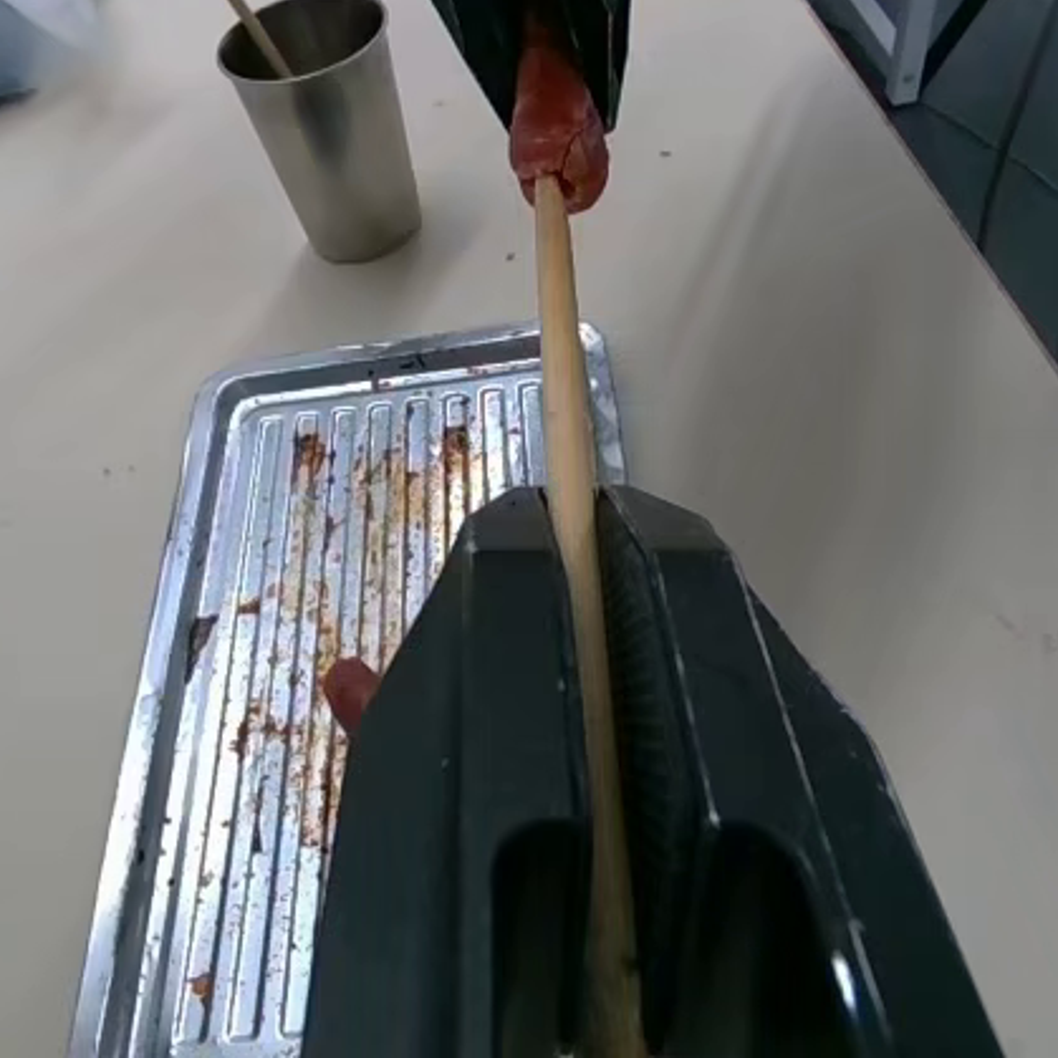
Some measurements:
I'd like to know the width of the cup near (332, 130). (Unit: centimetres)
5.0
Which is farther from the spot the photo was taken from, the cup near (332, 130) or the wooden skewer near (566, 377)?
cup
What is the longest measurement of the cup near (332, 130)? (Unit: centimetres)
9.6
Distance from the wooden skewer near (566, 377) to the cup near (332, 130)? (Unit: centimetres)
25.7
